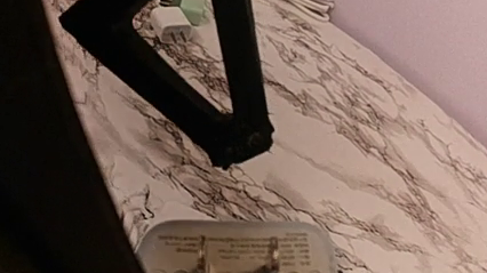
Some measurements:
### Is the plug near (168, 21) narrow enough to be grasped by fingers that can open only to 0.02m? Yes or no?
No

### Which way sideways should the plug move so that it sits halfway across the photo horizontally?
Right

